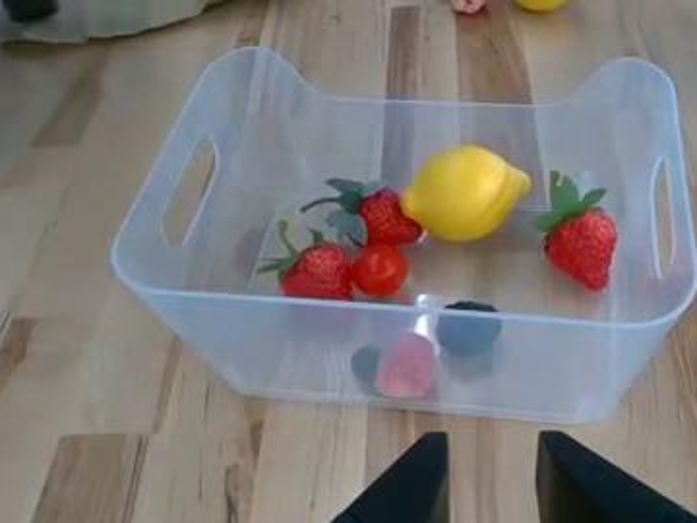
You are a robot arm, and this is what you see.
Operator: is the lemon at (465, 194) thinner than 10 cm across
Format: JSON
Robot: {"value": true}
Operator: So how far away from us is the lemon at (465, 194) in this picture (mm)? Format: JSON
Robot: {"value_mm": 276}
